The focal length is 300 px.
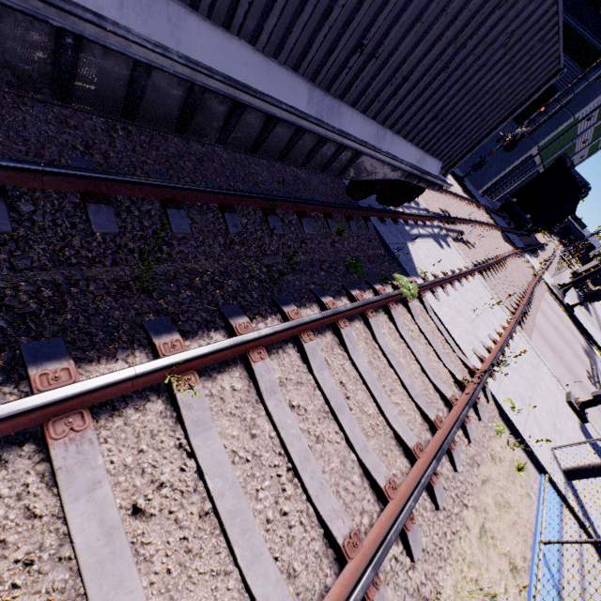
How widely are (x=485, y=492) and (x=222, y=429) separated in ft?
13.7

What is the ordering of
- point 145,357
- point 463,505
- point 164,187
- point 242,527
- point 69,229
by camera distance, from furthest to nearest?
point 463,505
point 164,187
point 69,229
point 145,357
point 242,527

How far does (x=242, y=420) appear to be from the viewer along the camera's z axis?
268 centimetres

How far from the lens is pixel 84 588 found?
1.59 m

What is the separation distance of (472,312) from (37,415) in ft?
28.4

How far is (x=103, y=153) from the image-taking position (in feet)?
10.8

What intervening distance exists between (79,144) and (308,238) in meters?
3.18

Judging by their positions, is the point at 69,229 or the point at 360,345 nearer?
the point at 69,229

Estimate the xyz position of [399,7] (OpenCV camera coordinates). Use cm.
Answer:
(101, -297, 305)

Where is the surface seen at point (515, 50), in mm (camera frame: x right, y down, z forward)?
(3280, -3826, 4594)

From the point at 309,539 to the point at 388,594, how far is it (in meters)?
0.93

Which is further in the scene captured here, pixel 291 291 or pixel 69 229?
pixel 291 291

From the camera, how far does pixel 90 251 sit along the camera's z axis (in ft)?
8.91

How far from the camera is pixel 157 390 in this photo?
237 cm

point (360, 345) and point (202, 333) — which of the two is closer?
point (202, 333)

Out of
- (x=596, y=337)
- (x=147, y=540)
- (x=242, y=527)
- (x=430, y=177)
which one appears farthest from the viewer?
(x=596, y=337)

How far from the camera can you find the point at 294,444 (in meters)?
2.76

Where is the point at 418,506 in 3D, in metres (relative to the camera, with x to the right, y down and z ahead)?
(1.29, 2.26, 3.29)

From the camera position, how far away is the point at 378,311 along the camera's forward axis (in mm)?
5102

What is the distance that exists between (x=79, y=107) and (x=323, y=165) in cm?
305

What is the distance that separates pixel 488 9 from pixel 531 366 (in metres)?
8.37

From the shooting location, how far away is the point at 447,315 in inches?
264

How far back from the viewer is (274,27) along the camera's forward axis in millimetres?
2619
